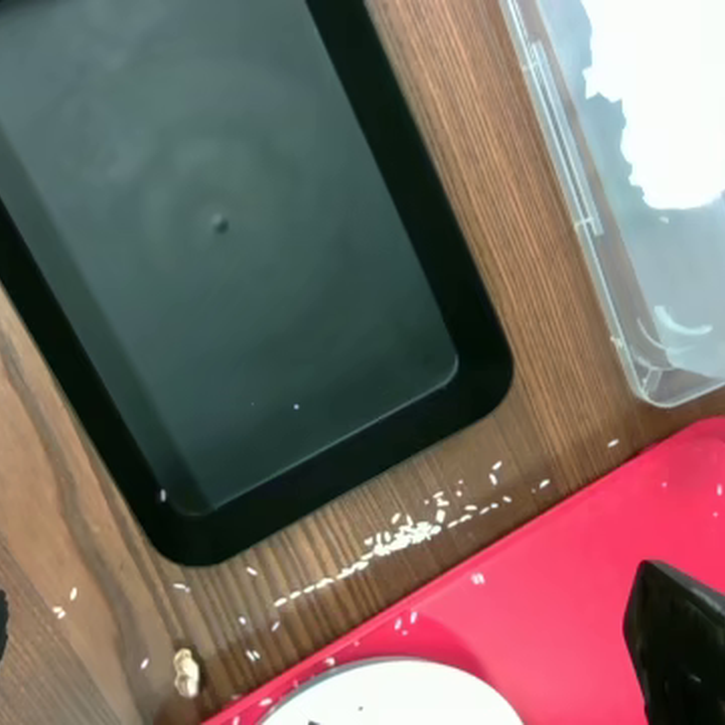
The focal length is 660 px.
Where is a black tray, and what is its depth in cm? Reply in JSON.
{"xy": [174, 143], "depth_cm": 30.3}
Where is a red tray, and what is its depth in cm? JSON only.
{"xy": [518, 617], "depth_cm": 37.5}
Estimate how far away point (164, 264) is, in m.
0.308
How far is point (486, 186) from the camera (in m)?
0.340
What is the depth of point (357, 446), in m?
0.335
